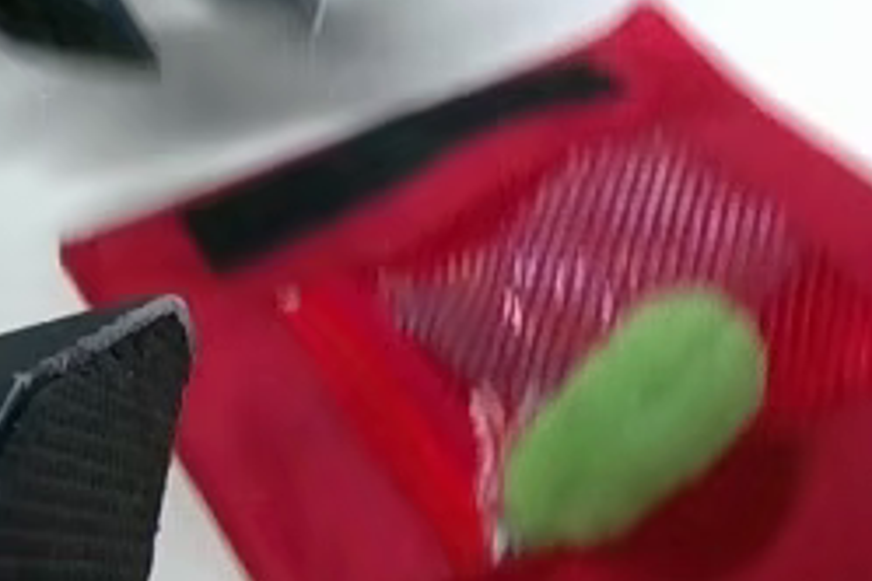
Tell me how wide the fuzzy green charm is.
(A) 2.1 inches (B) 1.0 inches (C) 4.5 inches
(B) 1.0 inches
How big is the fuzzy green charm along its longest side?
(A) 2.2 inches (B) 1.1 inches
(A) 2.2 inches
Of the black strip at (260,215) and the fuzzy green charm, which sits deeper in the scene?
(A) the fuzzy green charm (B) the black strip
(B) the black strip
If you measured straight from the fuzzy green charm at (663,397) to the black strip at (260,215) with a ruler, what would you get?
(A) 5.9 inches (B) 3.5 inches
(A) 5.9 inches
